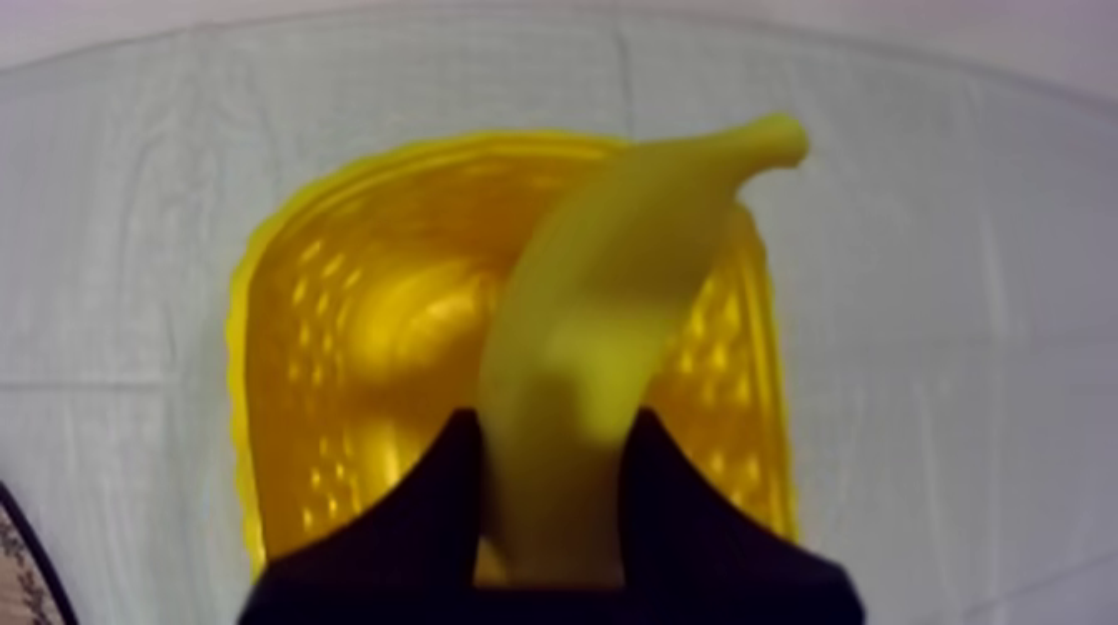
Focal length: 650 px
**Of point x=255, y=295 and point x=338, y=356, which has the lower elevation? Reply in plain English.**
It's point x=338, y=356.

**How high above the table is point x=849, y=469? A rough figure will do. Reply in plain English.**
It's 0 millimeters up.

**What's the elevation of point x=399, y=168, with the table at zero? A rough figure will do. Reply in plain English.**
Its height is 104 millimeters.

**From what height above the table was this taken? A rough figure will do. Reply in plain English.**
The camera is at 303 millimeters.

